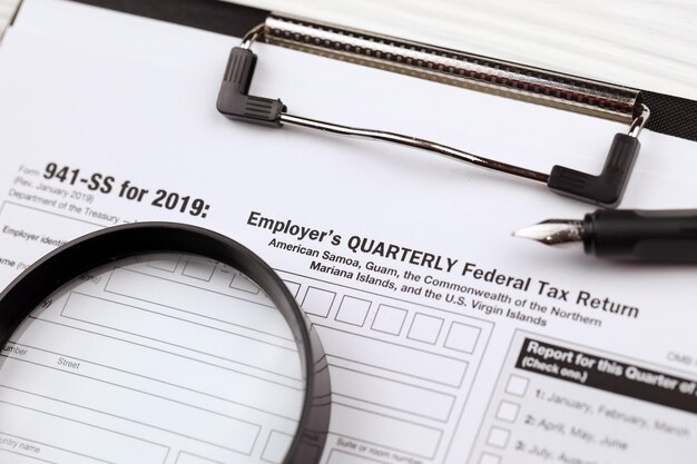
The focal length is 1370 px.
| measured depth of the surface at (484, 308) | 32.9cm |
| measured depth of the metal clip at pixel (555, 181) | 33.3cm |
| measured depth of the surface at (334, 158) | 34.9cm |
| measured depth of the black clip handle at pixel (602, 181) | 33.2cm |
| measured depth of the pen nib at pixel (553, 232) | 32.6cm |
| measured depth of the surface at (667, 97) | 34.4cm |
